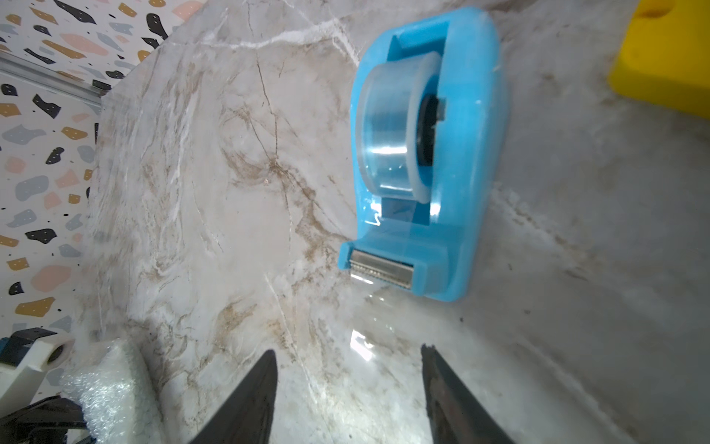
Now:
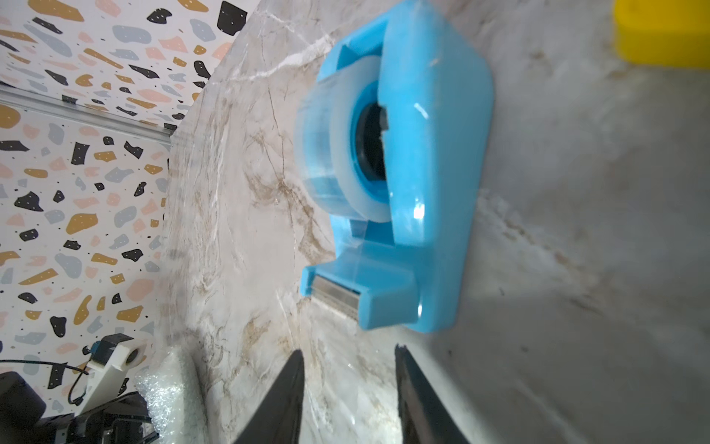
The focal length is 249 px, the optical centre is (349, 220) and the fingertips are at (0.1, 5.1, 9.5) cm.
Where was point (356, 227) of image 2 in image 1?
[385, 208]
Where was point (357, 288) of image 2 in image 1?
[407, 261]
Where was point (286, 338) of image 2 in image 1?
[278, 321]
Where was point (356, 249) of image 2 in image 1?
[385, 228]
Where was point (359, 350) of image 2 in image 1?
[367, 326]
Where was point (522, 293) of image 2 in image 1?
[527, 268]
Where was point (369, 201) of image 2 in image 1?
[419, 182]
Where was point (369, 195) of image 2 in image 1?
[419, 178]
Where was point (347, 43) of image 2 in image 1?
[397, 34]
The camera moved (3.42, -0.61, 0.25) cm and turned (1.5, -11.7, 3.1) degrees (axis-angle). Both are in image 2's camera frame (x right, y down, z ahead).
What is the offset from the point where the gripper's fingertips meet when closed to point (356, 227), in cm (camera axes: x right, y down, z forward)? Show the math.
Match in image 1: (385, 208)
Lens distortion: small
Without the rotation = (385, 208) rotated by (-1.5, 11.7, -3.1) degrees = (439, 211)
Disparity in x = 439 − 356 = 83 px
Pixels from centre = 439 − 349 = 90 px
Depth = (focal length × move right − pixels from centre × move ahead) ÷ disparity = (249 × 3.42 − 90 × 0.25) ÷ 83 = (851.58 − 22.5) ÷ 83 = 829.08 ÷ 83 = 10.0 cm
Right of the camera = (x − centre x) × depth ÷ focal length = (356 − 349) × 10.0 ÷ 249 = 0.3 cm
Down from the camera = (y − centre y) × depth ÷ focal length = (227 − 220) × 10.0 ÷ 249 = 0.3 cm
Offset = (right, down, depth) − fingertips = (0.3, 0.3, 10.0) − (0.1, 5.1, 9.5) = (0.2, -4.8, 0.5) cm
Between the fingers? no
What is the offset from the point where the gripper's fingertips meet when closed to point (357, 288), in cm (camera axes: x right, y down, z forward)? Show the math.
Match in image 1: (407, 261)
Lens distortion: small
Without the rotation = (407, 261) rotated by (-1.5, 11.7, -3.1) degrees = (467, 266)
Disparity in x = 467 − 357 = 110 px
Pixels from centre = 467 − 349 = 118 px
Depth = (focal length × move right − pixels from centre × move ahead) ÷ disparity = (249 × 3.42 − 118 × 0.25) ÷ 110 = (851.58 − 29.5) ÷ 110 = 822.08 ÷ 110 = 7.5 cm
Right of the camera = (x − centre x) × depth ÷ focal length = (357 − 349) × 7.5 ÷ 249 = 0.2 cm
Down from the camera = (y − centre y) × depth ÷ focal length = (288 − 220) × 7.5 ÷ 249 = 2.0 cm
Offset = (right, down, depth) − fingertips = (0.2, 2.0, 7.5) − (0.1, 5.1, 9.5) = (0.1, -3.1, -2.0) cm
Between the fingers? no
